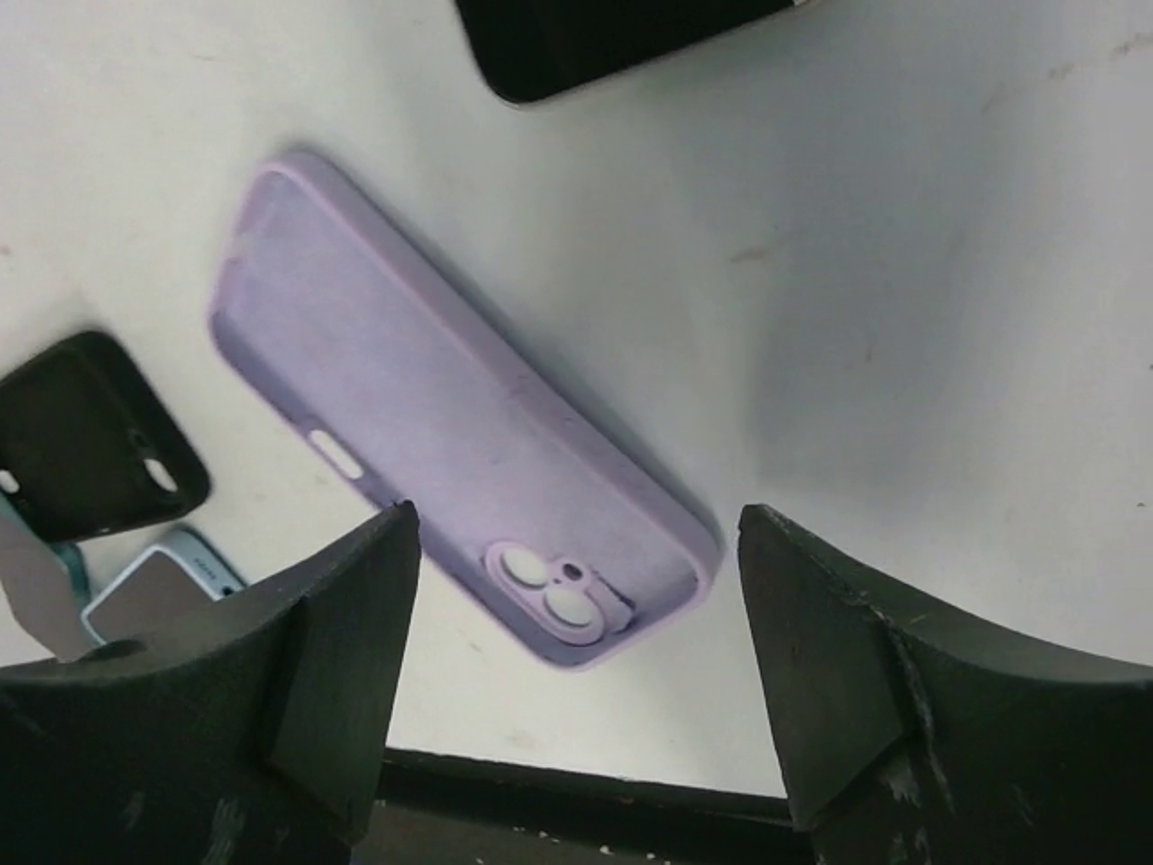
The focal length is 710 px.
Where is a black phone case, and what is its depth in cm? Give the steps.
Pixel: (81, 415)
Endpoints: (27, 362), (137, 527)
Size in pixels = sqrt((137 - 27)^2 + (527 - 362)^2) = 198 px
Actual size: about 7.8 cm
Distance from the camera = focal length * actual size / size in pixels = 710 * 7.8 / 198 = 28.0 cm
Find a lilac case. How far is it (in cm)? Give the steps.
Pixel: (337, 323)
Endpoints: (238, 223), (653, 626)
Size in pixels = sqrt((653 - 238)^2 + (626 - 223)^2) = 578 px
Actual size: about 15.5 cm
Distance from the camera = focal length * actual size / size in pixels = 710 * 15.5 / 578 = 19.0 cm
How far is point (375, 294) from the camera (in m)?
0.179
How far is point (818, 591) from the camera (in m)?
0.098
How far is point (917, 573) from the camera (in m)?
0.151
